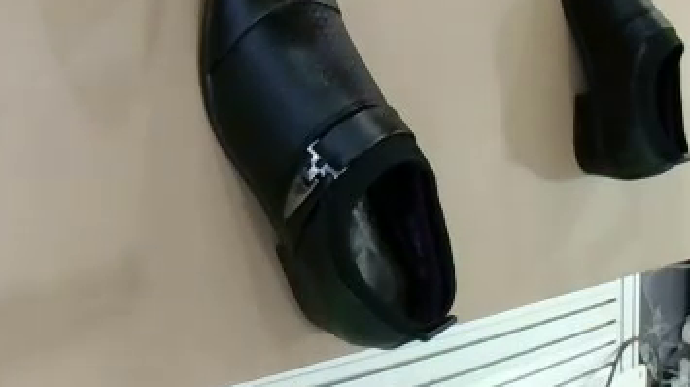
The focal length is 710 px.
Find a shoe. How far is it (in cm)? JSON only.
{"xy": [337, 172], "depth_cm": 36.7}
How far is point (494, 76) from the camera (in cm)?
55.7
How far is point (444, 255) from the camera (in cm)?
43.2
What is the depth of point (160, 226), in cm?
38.9
